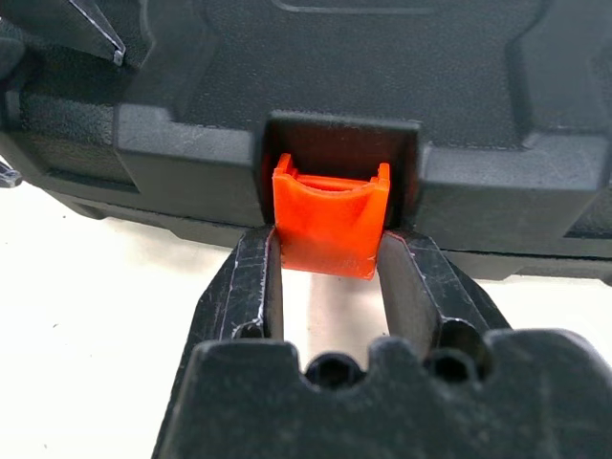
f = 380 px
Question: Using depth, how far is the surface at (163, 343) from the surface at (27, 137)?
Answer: Measured point to point, the surface at (163, 343) and the surface at (27, 137) are 7.5 cm apart.

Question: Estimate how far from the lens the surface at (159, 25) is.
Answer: Relative to the camera, the surface at (159, 25) sits at a depth of 10.8 cm.

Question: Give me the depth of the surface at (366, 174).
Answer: Measured from the camera, the surface at (366, 174) is 9.8 cm away.

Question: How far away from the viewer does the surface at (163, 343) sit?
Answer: Relative to the camera, the surface at (163, 343) sits at a depth of 12.8 cm.

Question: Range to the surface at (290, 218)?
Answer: The surface at (290, 218) sits 10.0 cm from the camera.

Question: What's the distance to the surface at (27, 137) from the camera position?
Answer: The depth at the surface at (27, 137) is 10.4 cm.

